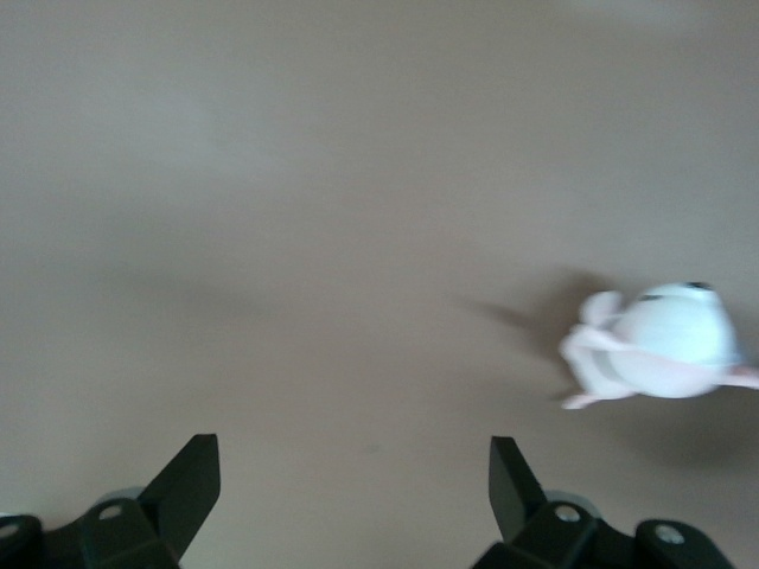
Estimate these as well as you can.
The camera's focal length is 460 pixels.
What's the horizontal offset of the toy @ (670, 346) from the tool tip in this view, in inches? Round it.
Right by 10 in.
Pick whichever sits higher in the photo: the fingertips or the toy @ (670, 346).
The toy @ (670, 346).
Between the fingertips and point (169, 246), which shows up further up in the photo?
Point (169, 246).
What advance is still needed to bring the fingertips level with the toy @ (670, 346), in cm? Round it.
23 cm.
